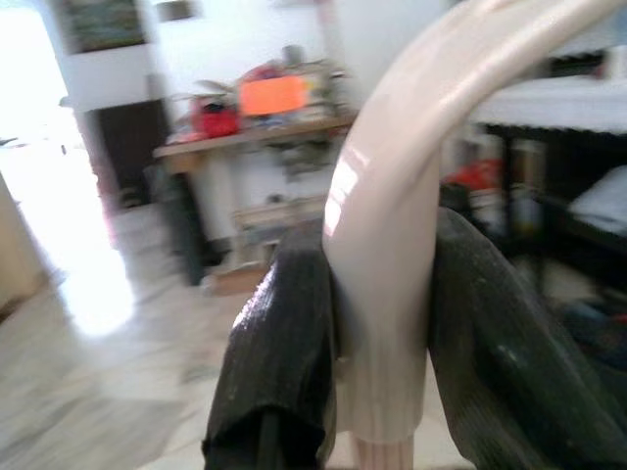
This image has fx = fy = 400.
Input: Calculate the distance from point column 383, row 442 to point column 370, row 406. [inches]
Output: 0.7 inches.
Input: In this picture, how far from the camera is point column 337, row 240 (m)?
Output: 0.070 meters.
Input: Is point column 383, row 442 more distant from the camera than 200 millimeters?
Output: No.
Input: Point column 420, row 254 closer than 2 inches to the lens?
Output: No.
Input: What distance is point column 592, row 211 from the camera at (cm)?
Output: 93.1 centimeters.
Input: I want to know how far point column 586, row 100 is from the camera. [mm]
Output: 1018 millimeters.
